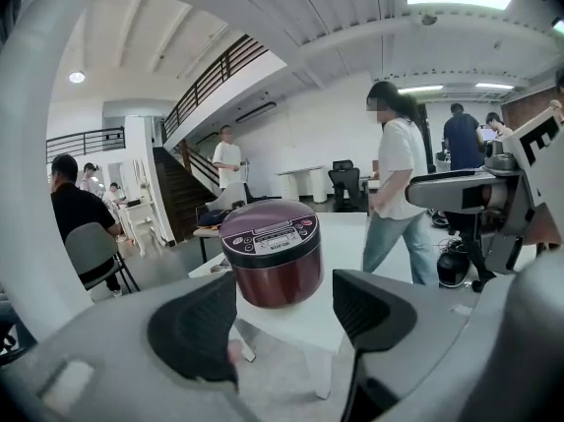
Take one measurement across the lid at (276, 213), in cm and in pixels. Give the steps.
Physical span ~ 22.6 cm
Endpoints: (222, 222), (309, 208)
Apparent span = sqrt((309 - 222)**2 + (222 - 208)**2) = 88 px
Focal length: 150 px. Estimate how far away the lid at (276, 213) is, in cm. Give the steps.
Depth = focal length * physical span / apparent span = 150 * 22.6 / 88 = 38.5 cm
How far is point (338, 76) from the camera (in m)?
2.406
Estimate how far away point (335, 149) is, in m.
2.928
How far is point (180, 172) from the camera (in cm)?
377.6
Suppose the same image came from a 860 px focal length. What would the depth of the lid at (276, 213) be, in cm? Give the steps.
Depth = focal length * physical span / apparent span = 860 * 22.6 / 88 = 220.9 cm
